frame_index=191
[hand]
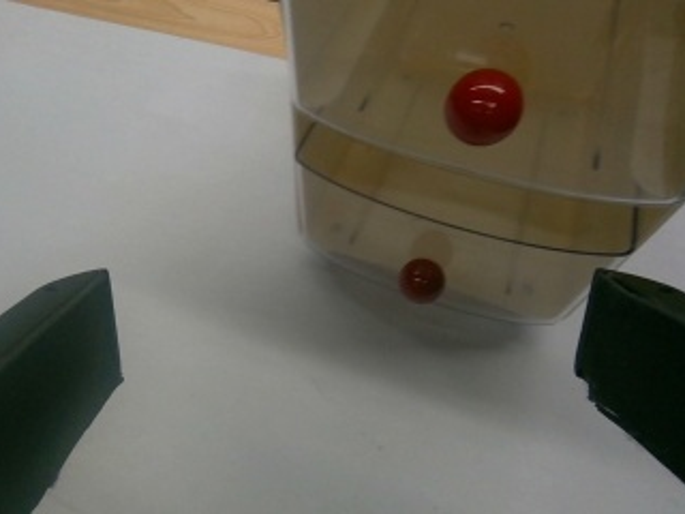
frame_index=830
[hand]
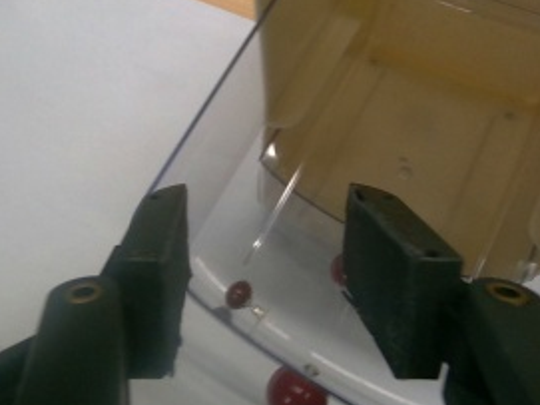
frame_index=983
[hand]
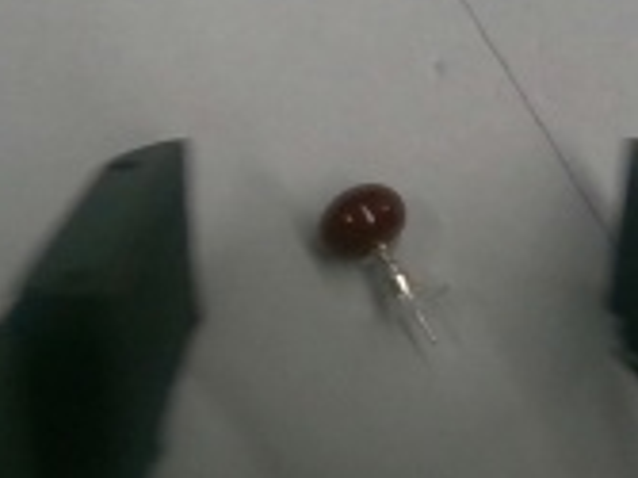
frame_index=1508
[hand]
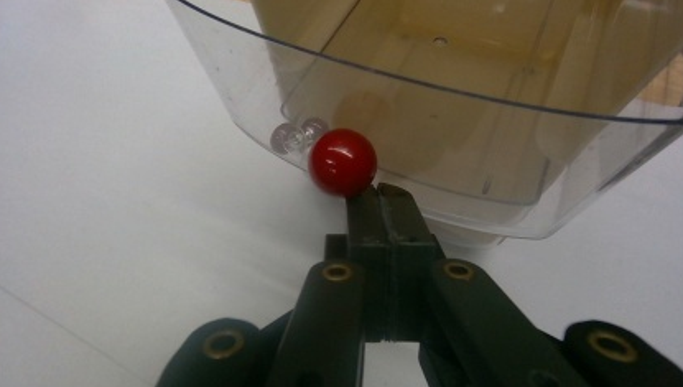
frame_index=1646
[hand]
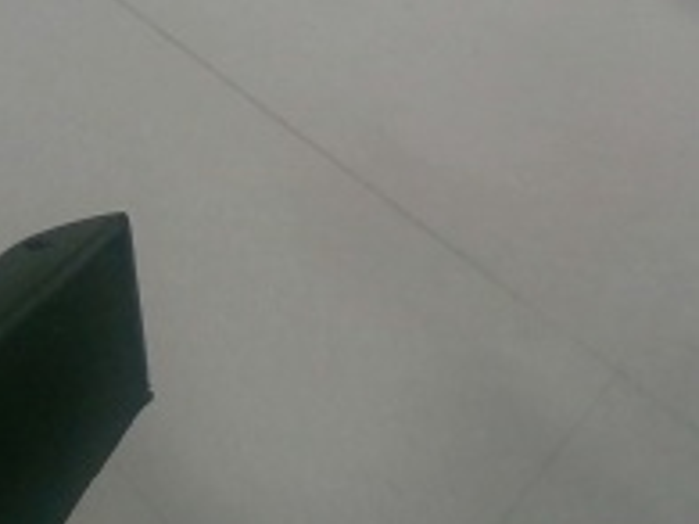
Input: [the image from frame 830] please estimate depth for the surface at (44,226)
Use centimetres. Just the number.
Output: 27.3
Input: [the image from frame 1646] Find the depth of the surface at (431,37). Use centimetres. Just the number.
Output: 22.3
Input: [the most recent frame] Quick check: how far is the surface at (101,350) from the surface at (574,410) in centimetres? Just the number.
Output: 11.9
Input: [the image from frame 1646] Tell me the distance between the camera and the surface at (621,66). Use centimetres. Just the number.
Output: 20.5
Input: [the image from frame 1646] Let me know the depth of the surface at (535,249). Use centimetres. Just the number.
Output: 19.1
